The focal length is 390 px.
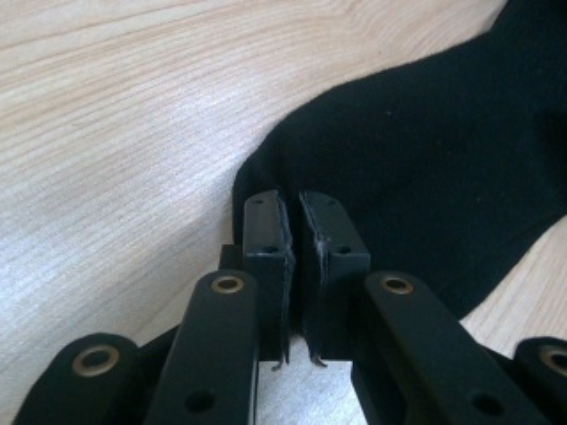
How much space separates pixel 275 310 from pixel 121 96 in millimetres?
89

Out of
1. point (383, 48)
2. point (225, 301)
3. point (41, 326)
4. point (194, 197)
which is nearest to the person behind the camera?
point (225, 301)

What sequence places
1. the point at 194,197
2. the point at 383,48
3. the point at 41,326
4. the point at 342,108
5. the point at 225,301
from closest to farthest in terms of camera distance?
the point at 225,301 → the point at 41,326 → the point at 194,197 → the point at 342,108 → the point at 383,48

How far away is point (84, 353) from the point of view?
0.056 metres

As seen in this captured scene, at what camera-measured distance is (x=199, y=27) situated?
0.145 m

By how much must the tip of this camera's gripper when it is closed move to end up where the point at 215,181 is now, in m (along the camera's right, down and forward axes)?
(-0.022, -0.017, 0.007)

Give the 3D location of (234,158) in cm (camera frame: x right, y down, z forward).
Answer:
(-1.6, -1.8, 12.7)

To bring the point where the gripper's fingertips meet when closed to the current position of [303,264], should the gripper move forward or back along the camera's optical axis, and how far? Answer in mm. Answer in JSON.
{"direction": "back", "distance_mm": 24}

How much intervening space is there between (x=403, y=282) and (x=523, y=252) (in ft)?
0.332

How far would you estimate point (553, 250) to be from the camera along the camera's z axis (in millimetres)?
158

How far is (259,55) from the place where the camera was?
14.9cm

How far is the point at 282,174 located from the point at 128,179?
46mm

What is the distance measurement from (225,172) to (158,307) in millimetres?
47

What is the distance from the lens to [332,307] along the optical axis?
0.261ft

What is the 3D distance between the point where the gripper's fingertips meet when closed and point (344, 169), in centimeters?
2.9

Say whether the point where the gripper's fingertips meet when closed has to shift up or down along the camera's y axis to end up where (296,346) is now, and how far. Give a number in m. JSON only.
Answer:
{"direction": "down", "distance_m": 0.026}

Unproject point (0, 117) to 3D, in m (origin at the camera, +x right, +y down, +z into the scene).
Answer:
(-0.083, -0.028, 0.106)

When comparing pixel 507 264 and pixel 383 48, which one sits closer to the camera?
pixel 507 264

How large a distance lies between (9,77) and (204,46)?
2.59 inches

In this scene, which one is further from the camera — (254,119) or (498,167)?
(498,167)

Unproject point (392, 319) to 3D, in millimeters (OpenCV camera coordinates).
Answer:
(18, 18, 64)

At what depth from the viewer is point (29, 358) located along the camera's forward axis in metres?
0.086

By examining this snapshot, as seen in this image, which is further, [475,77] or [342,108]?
[475,77]

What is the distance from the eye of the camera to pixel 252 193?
111 millimetres

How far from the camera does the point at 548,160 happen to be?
171 mm

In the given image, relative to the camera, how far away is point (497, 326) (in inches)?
5.25
